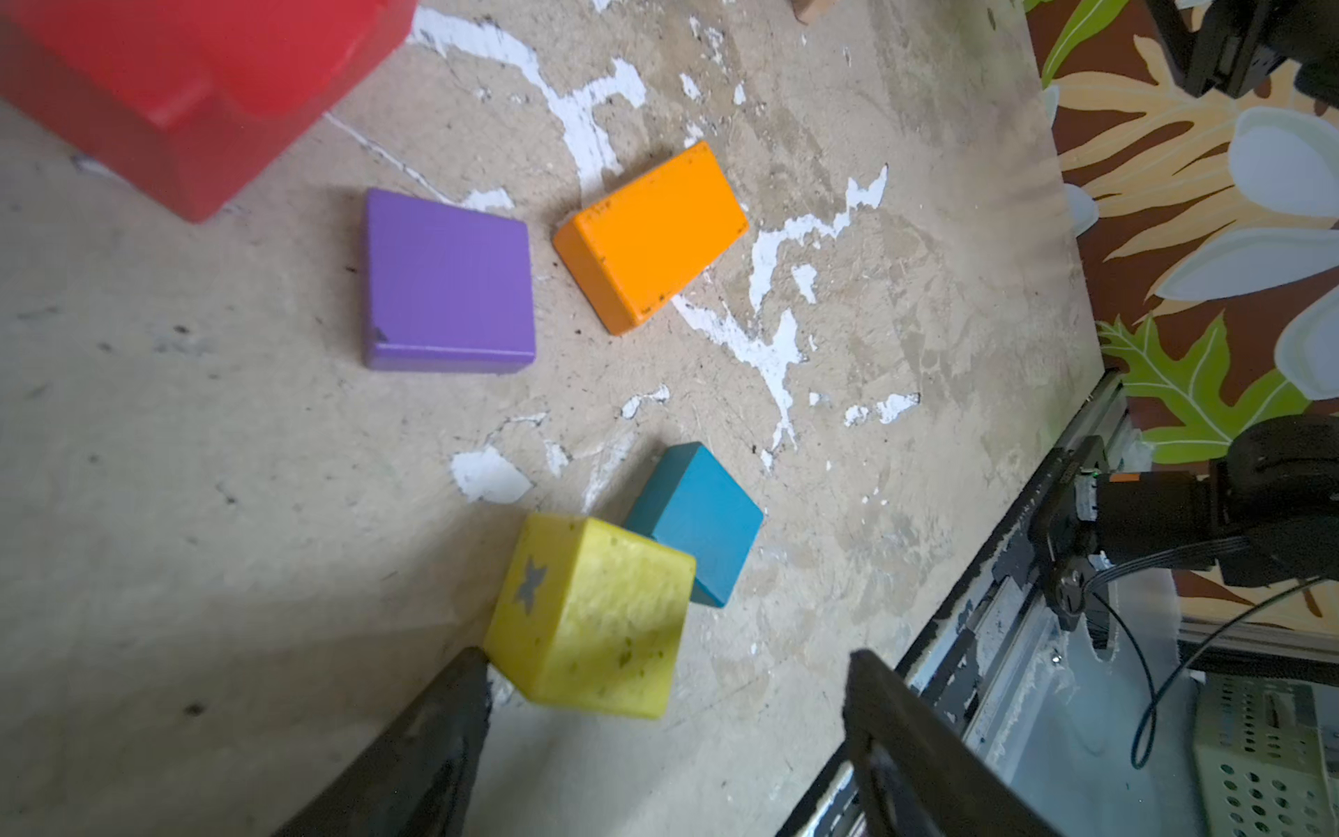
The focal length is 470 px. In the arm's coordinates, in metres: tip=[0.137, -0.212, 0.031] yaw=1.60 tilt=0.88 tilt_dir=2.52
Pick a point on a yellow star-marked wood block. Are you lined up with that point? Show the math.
Yellow star-marked wood block: pixel (590, 616)
Where the gripper would land if lowered vertically: (662, 684)
Error right in the picture: about -0.017 m
Error up in the picture: about 0.014 m
Picture right, in the arm's axes = (cos(yaw), sin(yaw)) = (cos(1.60), sin(1.60)) = (-0.029, 1.000)
Picture up, in the arm's axes = (-sin(yaw), cos(yaw)) = (-1.000, -0.029)
Move = error right * picture right + error up * picture up = -0.017 * (-0.029, 1.000) + 0.014 * (-1.000, -0.029) = (-0.014, -0.017) m
Target = tip + move = (0.137, -0.212) + (-0.014, -0.017) = (0.123, -0.229) m
Length of the move = sqrt((-0.014)^2 + (-0.017)^2) = 0.022 m
Lined up (within 0.02 m)? 0.022 >= 0.02, so no
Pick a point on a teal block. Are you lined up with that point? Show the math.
Teal block: pixel (696, 522)
Where the gripper would land if lowered vertically: (662, 684)
Error right in the picture: about 0.019 m
Error up in the picture: about 0.029 m
Picture right, in the arm's axes = (cos(yaw), sin(yaw)) = (cos(1.60), sin(1.60)) = (-0.029, 1.000)
Picture up, in the arm's axes = (-sin(yaw), cos(yaw)) = (-1.000, -0.029)
Move = error right * picture right + error up * picture up = 0.019 * (-0.029, 1.000) + 0.029 * (-1.000, -0.029) = (-0.030, 0.018) m
Target = tip + move = (0.137, -0.212) + (-0.030, 0.018) = (0.107, -0.194) m
Length of the move = sqrt((-0.030)^2 + 0.018^2) = 0.035 m
Lined up (within 0.02 m)? 0.035 >= 0.02, so no
